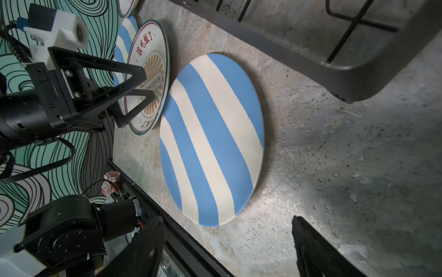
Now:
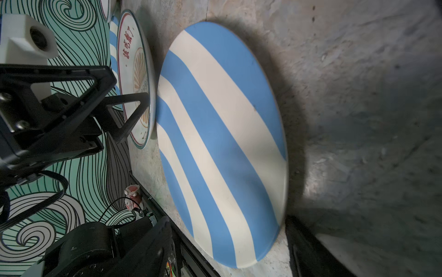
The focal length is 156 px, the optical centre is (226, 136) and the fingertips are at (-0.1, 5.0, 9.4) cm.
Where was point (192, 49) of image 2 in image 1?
[209, 69]
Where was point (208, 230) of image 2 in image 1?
[196, 203]
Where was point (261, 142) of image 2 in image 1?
[249, 137]
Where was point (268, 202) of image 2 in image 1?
[249, 176]
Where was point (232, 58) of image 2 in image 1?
[239, 83]
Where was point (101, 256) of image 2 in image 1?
[87, 224]
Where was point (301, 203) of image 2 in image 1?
[267, 177]
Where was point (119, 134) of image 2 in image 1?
[122, 120]
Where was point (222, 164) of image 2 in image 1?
[218, 151]
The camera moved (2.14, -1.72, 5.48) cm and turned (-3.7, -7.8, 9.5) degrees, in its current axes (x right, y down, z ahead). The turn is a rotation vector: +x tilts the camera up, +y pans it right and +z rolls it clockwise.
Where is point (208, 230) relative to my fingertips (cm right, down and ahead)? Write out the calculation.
Match in image 1: (196, 203)
Lens distortion: small
Without the rotation = (196, 203) rotated by (3.7, 7.8, -9.5) degrees = (228, 193)
Disparity in y = 193 − 230 = -37 px
Pixels from centre = 193 − 136 = 57 px
Depth = (focal length × move down − pixels from centre × move ahead) ÷ disparity = (156 × (-1.72) − 57 × 5.48) ÷ (-37) = (-268.32 − 312.36) ÷ (-37) = -580.68 ÷ (-37) = 15.7 cm
Right of the camera ≈ -1.9 cm
Down from the camera ≈ 8.9 cm
Offset = (right, down, depth) − fingertips = (-1.9, 8.9, 15.7) − (-0.1, 5.0, 9.4) = (-1.8, 3.9, 6.3) cm
Between the fingers? no
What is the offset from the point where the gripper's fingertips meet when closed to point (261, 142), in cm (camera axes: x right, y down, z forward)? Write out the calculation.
Match in image 1: (249, 137)
Lens distortion: small
Without the rotation = (249, 137) rotated by (3.7, 7.8, -9.5) degrees = (270, 121)
Disparity in y = 121 − 142 = -21 px
Pixels from centre = 121 − 136 = -15 px
Depth = (focal length × move down − pixels from centre × move ahead) ÷ disparity = (156 × (-1.72) − (-15) × 5.48) ÷ (-21) = (-268.32 − (-82.2)) ÷ (-21) = -186.12 ÷ (-21) = 8.9 cm
Right of the camera = (x − centre x) × depth ÷ focal length = (261 − 226) × 8.9 ÷ 156 = 2.0 cm
Down from the camera = (y − centre y) × depth ÷ focal length = (142 − 136) × 8.9 ÷ 156 = 0.3 cm
Offset = (right, down, depth) − fingertips = (2.0, 0.3, 8.9) − (-0.1, 5.0, 9.4) = (2.1, -4.7, -0.5) cm
Between the fingers? no
